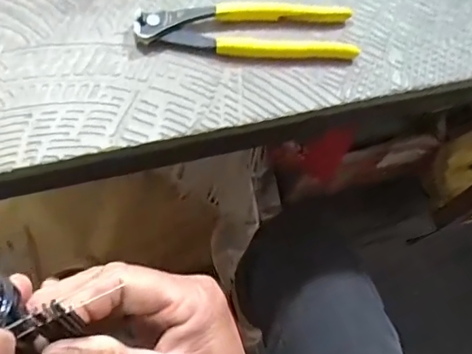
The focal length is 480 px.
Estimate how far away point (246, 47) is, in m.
0.354
